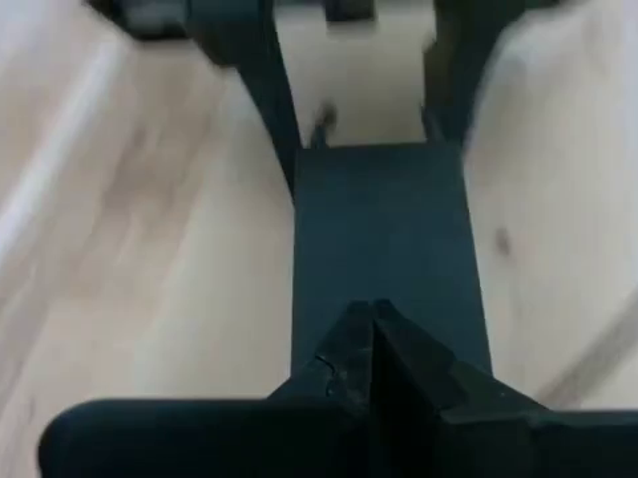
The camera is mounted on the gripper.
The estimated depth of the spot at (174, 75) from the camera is 0.21 m.
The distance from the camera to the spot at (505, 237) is 0.17 m.
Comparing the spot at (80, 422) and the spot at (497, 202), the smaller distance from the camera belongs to the spot at (80, 422).
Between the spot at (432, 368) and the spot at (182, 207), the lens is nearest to the spot at (432, 368).
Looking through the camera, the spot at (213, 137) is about 0.19 m away.
